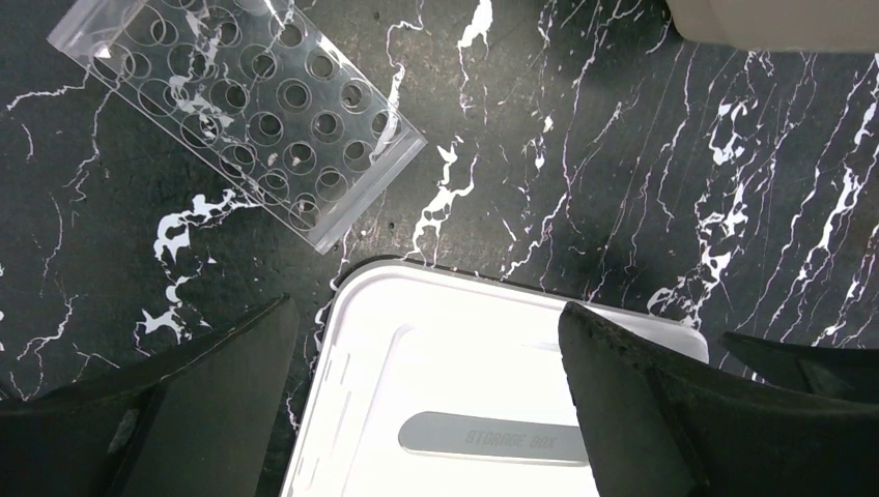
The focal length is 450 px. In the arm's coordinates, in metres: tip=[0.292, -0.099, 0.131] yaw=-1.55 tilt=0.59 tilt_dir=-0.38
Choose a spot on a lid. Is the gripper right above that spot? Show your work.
Lid: pixel (441, 414)
Spot straight below the gripper: (375, 218)
Offset right in the image ≈ 0.036 m
Offset up in the image ≈ -0.135 m
Image right, in the arm's axes = (cos(yaw), sin(yaw)) = (cos(-1.55), sin(-1.55)) = (0.021, -1.000)
Image up, in the arm's axes = (-sin(yaw), cos(yaw)) = (1.000, 0.021)
Move = offset right × image right + offset up × image up = 0.036 × (0.021, -1.000) + (-0.135) × (1.000, 0.021) = (-0.134, -0.039) m
Target = tip + move = (0.292, -0.099) + (-0.134, -0.039) = (0.158, -0.138) m
Distance to move = √((-0.134)² + (-0.039)²) = 0.140 m
Lined up (within 0.02 m)? 0.140 ≥ 0.02, so no
